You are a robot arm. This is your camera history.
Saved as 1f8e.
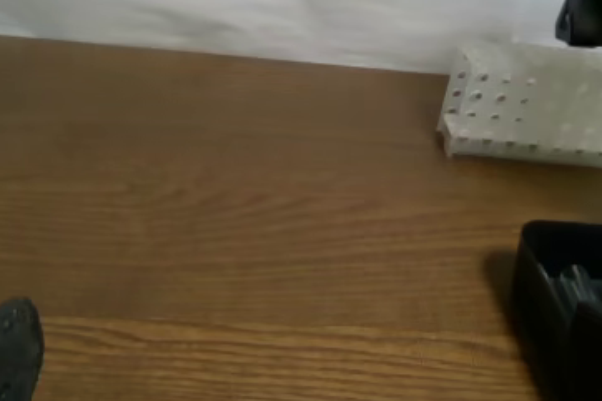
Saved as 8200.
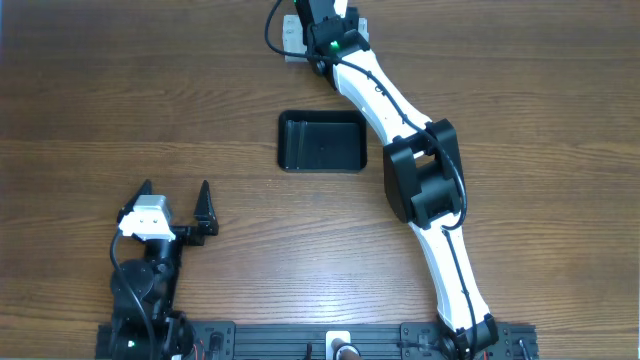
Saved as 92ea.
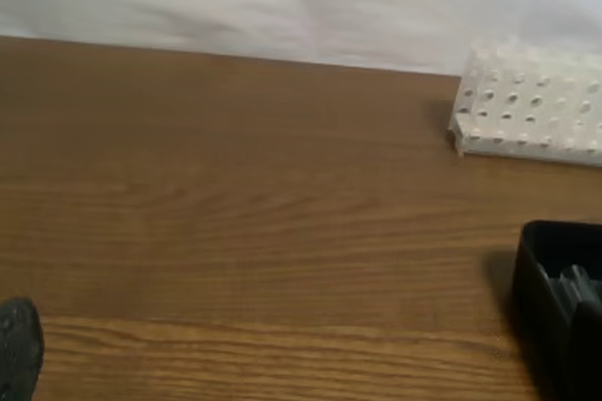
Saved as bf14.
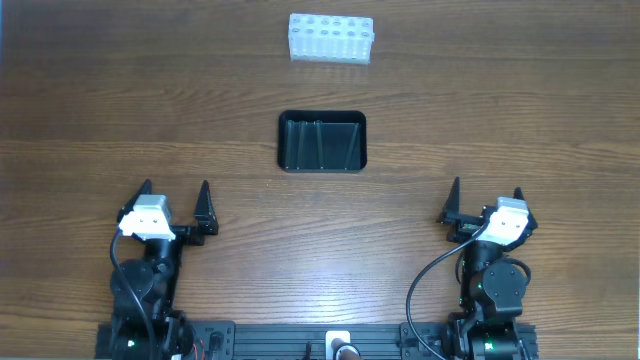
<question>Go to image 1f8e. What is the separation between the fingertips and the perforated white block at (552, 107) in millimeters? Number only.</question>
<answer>434</answer>
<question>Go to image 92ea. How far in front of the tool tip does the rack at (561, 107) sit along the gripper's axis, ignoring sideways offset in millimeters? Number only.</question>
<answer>364</answer>
